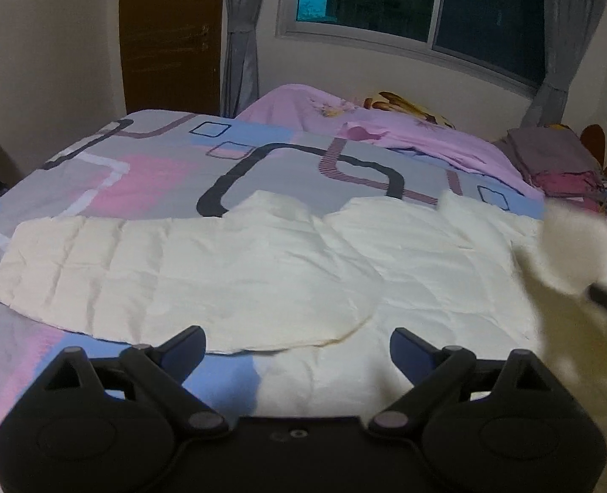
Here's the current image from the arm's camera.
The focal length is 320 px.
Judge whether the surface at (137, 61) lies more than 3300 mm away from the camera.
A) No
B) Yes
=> A
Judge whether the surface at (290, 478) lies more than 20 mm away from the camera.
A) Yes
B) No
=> A
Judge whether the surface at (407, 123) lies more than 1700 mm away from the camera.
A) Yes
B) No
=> B
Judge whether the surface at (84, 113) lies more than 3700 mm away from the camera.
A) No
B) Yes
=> A
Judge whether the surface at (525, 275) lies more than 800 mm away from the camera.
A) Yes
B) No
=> B
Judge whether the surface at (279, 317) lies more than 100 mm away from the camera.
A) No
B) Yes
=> B
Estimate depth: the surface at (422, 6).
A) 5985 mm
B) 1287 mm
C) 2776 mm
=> B
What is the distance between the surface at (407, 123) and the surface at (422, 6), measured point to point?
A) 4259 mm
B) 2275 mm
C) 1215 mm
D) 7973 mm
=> C
